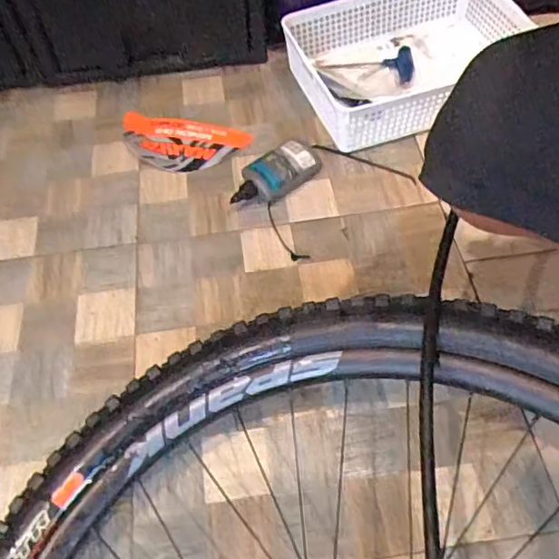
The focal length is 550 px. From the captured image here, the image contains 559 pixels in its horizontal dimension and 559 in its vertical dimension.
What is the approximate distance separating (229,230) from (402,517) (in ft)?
1.297

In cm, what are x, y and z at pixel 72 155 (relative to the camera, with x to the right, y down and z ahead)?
(-30.7, -18.3, 80.6)

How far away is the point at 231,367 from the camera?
0.515 metres

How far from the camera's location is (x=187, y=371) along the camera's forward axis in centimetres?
51.7

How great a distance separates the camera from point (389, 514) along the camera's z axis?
0.511 metres

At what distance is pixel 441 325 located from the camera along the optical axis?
0.476 metres

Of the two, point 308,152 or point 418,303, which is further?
point 308,152

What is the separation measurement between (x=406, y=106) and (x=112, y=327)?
1.552 ft

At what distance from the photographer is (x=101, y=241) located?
70.7cm

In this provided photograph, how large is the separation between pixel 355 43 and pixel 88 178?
483 mm

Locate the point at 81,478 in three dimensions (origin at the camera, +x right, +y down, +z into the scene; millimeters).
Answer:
(-175, 176, 481)

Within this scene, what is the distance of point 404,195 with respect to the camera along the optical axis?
729 mm

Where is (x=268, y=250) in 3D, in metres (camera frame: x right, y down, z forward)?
(-0.014, -0.036, 0.688)

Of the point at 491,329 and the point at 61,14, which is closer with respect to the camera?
the point at 491,329

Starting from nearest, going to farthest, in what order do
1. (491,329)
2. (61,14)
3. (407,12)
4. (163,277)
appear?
(491,329) < (163,277) < (61,14) < (407,12)

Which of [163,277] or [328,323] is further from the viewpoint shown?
[163,277]

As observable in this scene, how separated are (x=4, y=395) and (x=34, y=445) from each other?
0.074 meters

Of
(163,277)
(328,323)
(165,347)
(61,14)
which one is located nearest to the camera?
(328,323)

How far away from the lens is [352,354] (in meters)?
0.500

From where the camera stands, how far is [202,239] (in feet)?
2.310

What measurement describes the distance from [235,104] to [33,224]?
374 mm

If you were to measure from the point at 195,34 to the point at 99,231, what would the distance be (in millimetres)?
386

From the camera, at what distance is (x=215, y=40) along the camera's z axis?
35.20 inches
